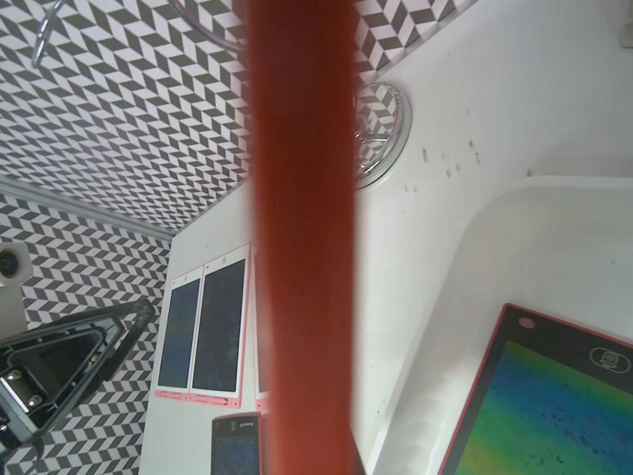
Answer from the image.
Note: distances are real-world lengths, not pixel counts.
line length the point at [580, 80] to the point at [607, 446]	254 millimetres
dist the point at [548, 357] to the point at [242, 231]	471 millimetres
camera range to the point at [548, 357]	224 millimetres
the point at [362, 163] observed depth	382 millimetres
larger camera distance the point at [242, 231] or the point at [466, 455]	the point at [242, 231]
distance from camera to the point at [580, 80]	264 millimetres
depth at the point at [607, 446]	194 millimetres
viewer distance to the point at [565, 310]	230 millimetres
